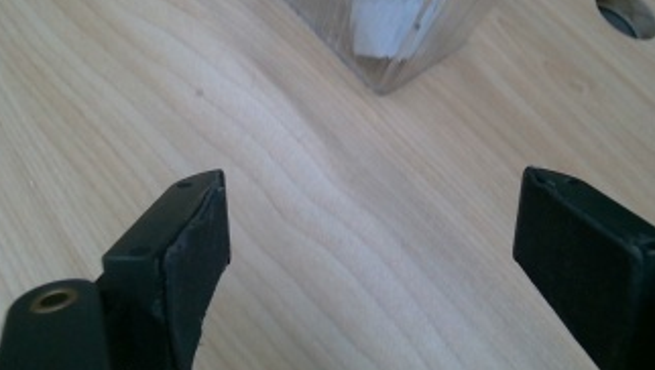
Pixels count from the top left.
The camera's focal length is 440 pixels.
the spot at (389,177) distance from lens - 20.3cm
the spot at (265,232) range from camera - 18.0cm
the spot at (621,202) depth estimate - 22.7cm
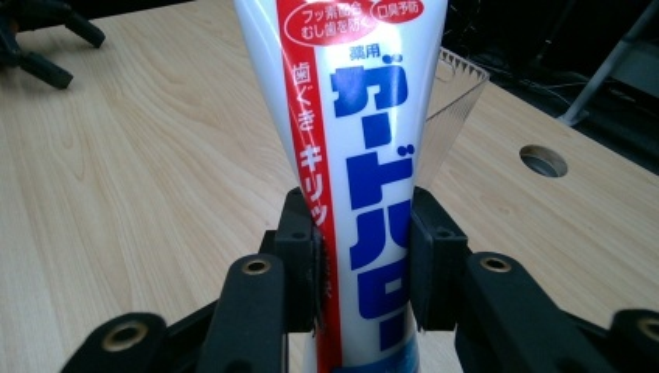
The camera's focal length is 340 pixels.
the spot at (320,283) distance from lens - 8.2cm
the spot at (125,45) range from camera - 45.0cm
the spot at (599,306) depth estimate - 25.3cm
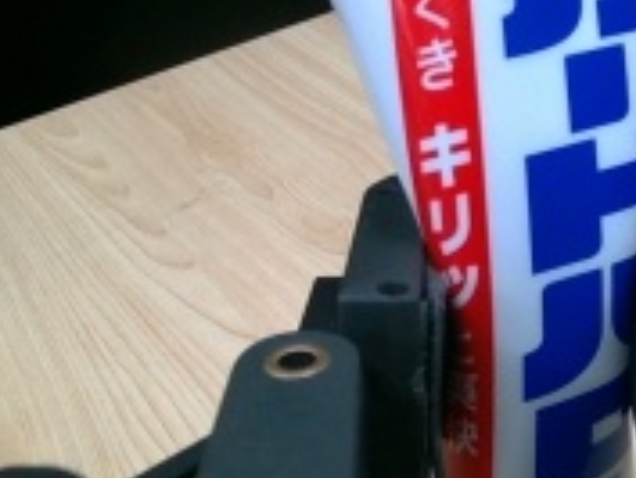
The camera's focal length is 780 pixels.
the spot at (37,407) distance from lens - 34.7cm
the spot at (547,407) range from camera - 8.6cm
the spot at (34,461) depth estimate - 32.5cm
